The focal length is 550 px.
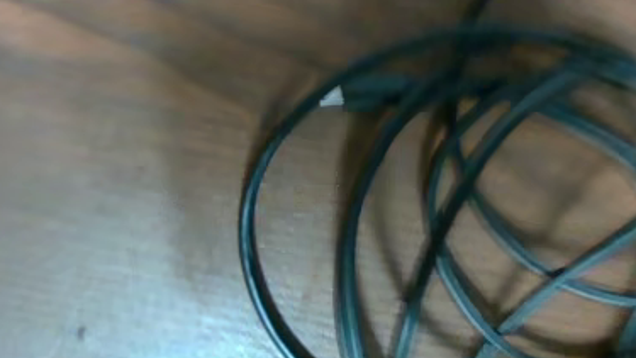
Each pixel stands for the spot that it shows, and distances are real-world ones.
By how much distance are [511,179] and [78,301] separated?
145 mm

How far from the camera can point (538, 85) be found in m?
0.187

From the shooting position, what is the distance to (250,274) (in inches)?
6.84

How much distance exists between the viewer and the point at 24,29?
0.166m

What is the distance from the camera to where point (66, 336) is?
0.560 ft

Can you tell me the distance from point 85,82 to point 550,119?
0.496 feet

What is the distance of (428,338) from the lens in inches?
7.29

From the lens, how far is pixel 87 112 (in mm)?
169

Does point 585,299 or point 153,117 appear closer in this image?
point 153,117

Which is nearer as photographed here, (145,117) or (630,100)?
(145,117)

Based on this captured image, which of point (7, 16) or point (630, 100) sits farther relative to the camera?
point (630, 100)

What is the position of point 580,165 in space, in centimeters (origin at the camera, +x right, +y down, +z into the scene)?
(9.4, -0.5, 19.0)

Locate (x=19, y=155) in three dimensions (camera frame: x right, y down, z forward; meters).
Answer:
(-0.087, -0.007, 0.167)

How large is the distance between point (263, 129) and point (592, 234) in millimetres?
122

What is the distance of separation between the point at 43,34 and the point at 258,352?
0.381ft

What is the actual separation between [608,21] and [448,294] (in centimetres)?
11.1

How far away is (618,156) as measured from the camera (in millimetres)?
192

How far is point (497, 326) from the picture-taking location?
7.41 inches

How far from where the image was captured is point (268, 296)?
7.00 inches

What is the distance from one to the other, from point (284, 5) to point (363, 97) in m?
0.038

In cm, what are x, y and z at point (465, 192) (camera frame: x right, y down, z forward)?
(5.0, 0.5, 18.5)
